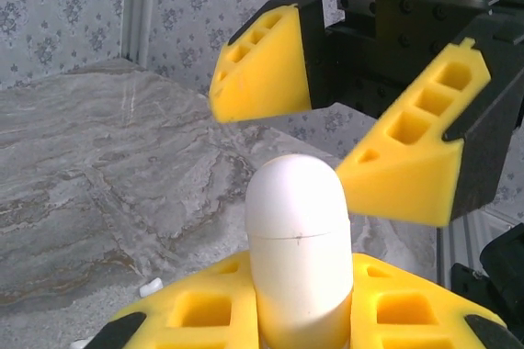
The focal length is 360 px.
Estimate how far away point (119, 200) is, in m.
0.444
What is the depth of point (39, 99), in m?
0.564
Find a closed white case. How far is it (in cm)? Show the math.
Position in the image: (297, 233)
Opposite edges: (250, 259), (351, 254)
Apparent size = sqrt((351 - 250)**2 + (259 - 254)**2) = 101 px
Real size ~ 2.0 cm
Distance from the camera = focal length * real size / apparent size = 360 * 2.0 / 101 = 7.1 cm
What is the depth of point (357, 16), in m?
0.178
